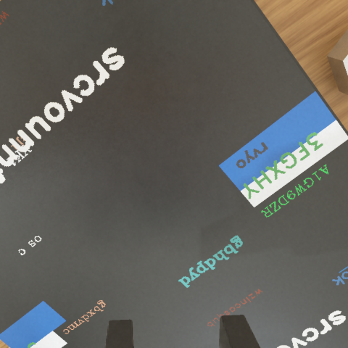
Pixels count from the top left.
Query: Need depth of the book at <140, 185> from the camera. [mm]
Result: 148 millimetres.
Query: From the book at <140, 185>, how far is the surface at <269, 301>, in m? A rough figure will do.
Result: 0.07 metres.
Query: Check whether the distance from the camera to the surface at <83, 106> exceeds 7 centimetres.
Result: Yes.
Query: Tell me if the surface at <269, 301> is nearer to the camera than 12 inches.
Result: Yes.
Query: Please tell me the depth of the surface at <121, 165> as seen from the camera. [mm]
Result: 145 millimetres.
